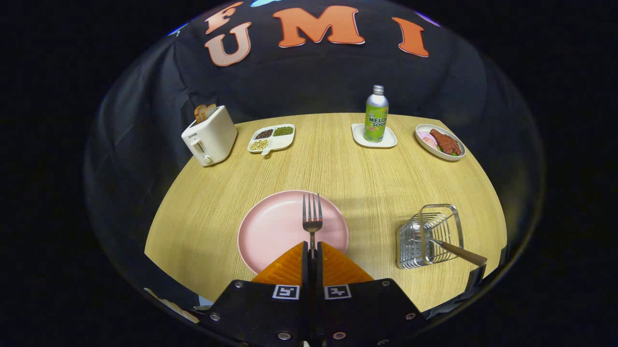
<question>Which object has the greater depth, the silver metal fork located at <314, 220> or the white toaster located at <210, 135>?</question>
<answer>I'd go with the white toaster.</answer>
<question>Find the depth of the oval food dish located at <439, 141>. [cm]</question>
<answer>Maybe 36.4 centimeters.</answer>
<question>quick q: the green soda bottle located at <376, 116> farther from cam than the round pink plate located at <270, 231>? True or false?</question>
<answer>true</answer>
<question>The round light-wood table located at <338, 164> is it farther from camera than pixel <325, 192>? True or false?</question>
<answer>true</answer>
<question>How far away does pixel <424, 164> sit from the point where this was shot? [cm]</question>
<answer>Approximately 34.6 centimeters.</answer>
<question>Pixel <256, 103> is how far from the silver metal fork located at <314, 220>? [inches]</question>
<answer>Best guess: 29.8 inches.</answer>
